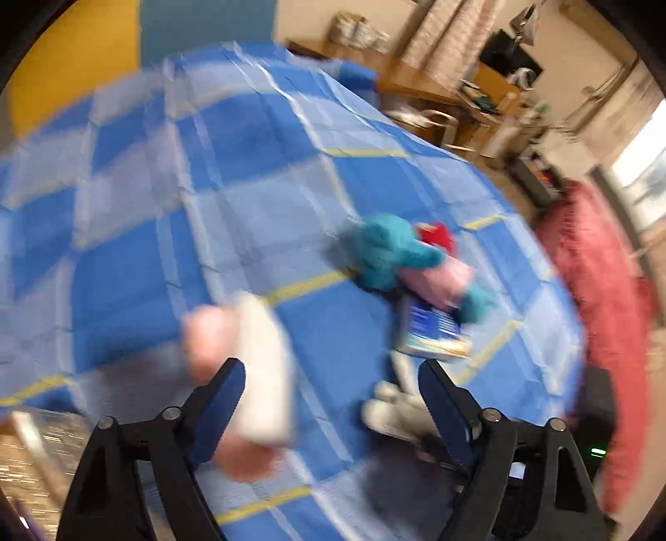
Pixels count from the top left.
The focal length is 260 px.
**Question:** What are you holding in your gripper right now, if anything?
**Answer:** Nothing

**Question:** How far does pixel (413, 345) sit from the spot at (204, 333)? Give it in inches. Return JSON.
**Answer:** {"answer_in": 6.8}

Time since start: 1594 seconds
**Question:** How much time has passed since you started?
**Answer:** 1594 seconds

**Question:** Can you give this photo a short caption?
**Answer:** An open gripper hovers over a cloth-covered table with soft toys and other small items on it.

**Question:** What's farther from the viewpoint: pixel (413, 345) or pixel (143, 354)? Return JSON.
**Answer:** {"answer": "pixel (413, 345)"}

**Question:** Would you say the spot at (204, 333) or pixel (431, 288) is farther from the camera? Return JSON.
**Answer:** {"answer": "pixel (431, 288)"}

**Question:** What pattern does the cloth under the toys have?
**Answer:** It has a blue and pale checked pattern with yellow stripes.

